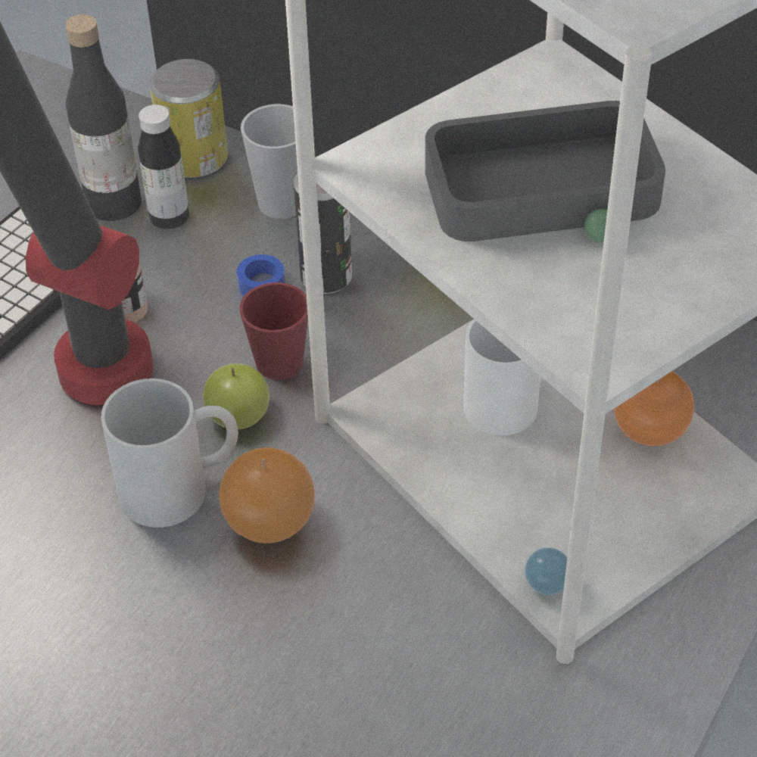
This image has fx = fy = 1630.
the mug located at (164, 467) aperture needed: 0.10 metres
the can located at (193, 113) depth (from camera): 1.71 metres
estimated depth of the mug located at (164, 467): 1.40 metres
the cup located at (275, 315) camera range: 1.58 metres
